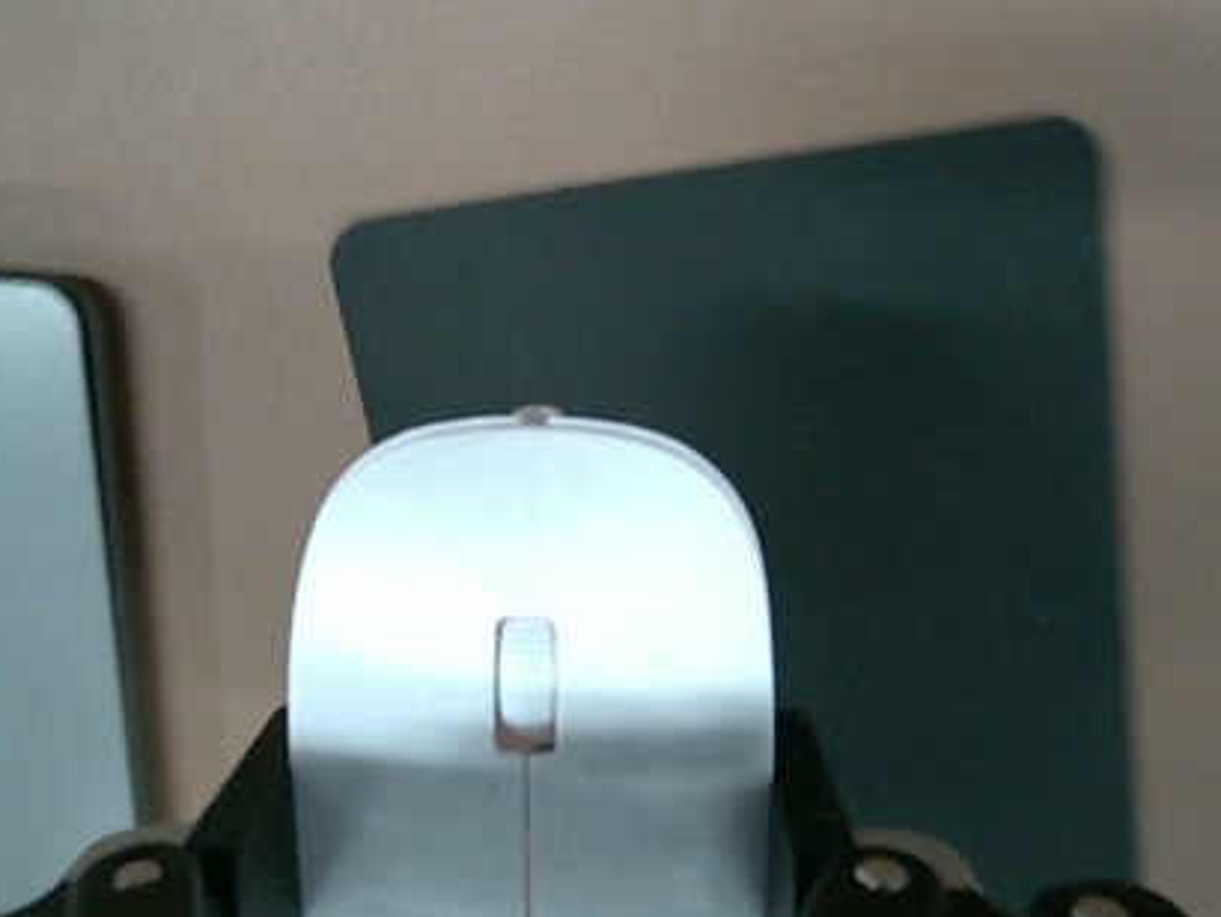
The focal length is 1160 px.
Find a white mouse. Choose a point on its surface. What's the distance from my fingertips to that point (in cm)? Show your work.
Where the fingertips would meet: pixel (538, 803), depth ~ 16.4 cm
White mouse: pixel (531, 644), depth ~ 12.8 cm
Ahead = object depth - fingertip depth = 12.8 - 16.4 = -3.6 cm
Right of the fingertips ~ 0.2 cm
Down from the fingertips ~ -3.2 cm
Straight-line distance = sqrt(ahead**2 + right**2 + down**2) = sqrt((-3.6)**2 + 0.2**2 + (-3.2)**2) = 4.8 cm
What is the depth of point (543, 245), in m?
0.246
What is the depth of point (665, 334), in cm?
24.7
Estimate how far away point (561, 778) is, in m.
0.130
